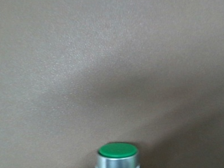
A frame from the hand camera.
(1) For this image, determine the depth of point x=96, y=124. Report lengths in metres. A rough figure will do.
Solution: 0.15 metres
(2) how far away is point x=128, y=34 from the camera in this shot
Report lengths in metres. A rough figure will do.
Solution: 0.15 metres
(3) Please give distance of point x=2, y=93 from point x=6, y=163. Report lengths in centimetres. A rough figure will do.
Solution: 5 centimetres
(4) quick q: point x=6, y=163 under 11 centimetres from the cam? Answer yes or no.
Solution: no
